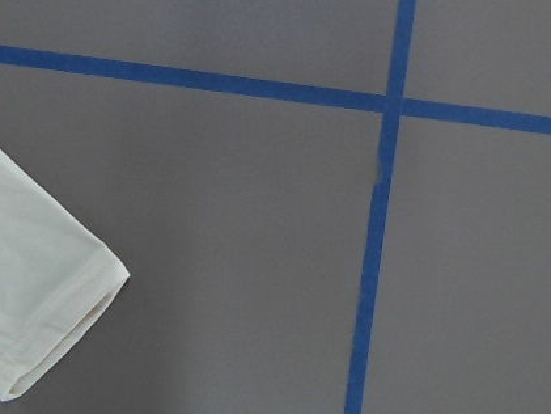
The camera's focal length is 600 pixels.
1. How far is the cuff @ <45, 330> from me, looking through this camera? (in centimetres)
32.2 centimetres
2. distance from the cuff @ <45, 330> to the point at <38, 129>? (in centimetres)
11.3 centimetres
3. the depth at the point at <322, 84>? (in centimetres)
34.9 centimetres
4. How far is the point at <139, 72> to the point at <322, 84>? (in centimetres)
10.4 centimetres
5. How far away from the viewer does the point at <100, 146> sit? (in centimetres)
33.9 centimetres
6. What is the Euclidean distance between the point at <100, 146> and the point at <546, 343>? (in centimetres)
27.9 centimetres
